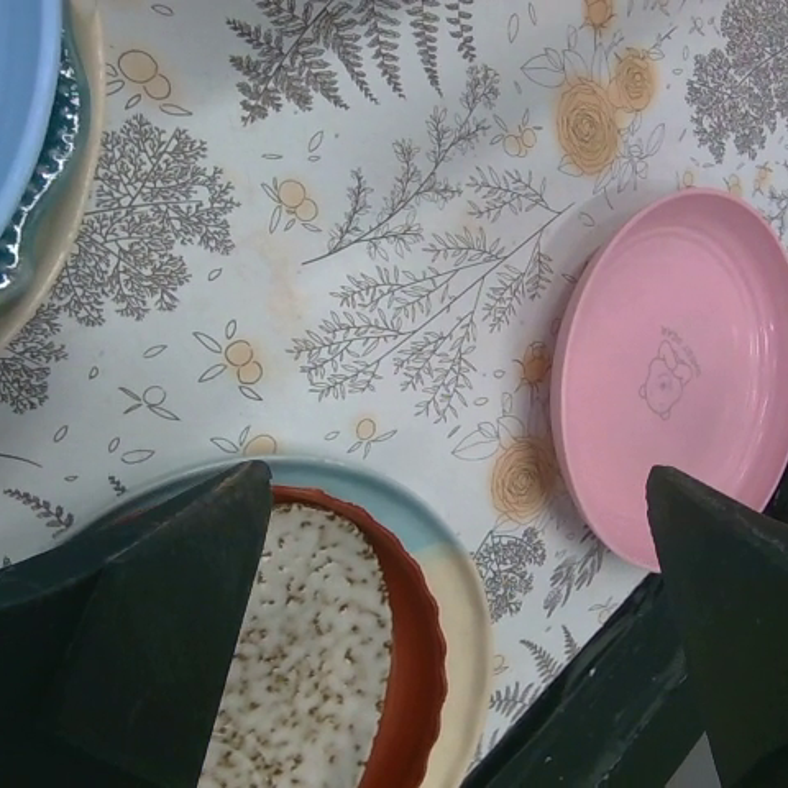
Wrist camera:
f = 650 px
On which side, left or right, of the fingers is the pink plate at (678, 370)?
right

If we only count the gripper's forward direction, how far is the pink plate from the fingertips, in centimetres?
16.1cm

